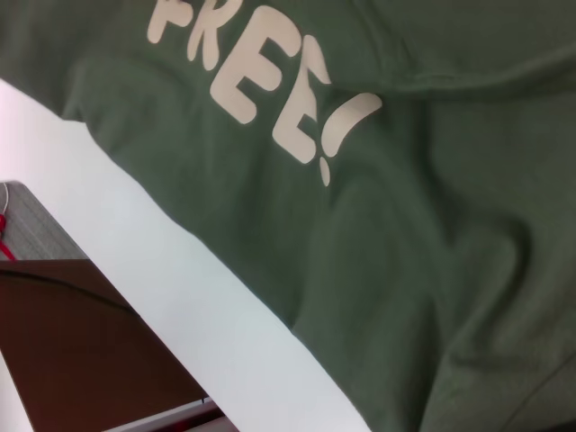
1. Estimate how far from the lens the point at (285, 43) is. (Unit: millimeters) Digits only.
269
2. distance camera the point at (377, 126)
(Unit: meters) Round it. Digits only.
0.24
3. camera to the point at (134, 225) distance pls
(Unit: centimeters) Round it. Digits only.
33
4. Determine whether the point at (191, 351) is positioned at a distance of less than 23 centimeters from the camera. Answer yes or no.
No.
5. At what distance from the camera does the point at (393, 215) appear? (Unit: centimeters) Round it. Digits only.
23
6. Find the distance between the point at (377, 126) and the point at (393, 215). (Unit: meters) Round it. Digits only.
0.04
